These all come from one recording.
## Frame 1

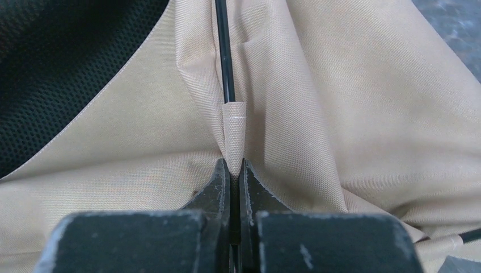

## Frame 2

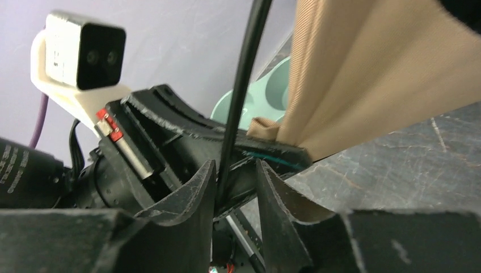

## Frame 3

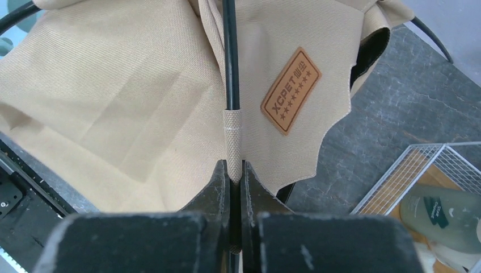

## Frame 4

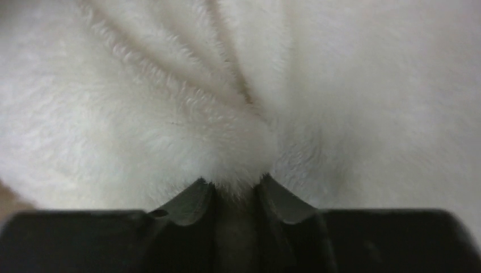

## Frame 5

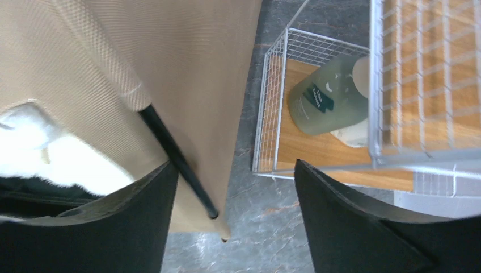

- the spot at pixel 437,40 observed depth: 15.0 cm
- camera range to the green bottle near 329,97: 29.1 cm
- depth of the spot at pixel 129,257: 8.3 cm
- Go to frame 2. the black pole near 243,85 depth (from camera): 9.7 cm
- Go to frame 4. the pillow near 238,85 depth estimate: 13.4 cm
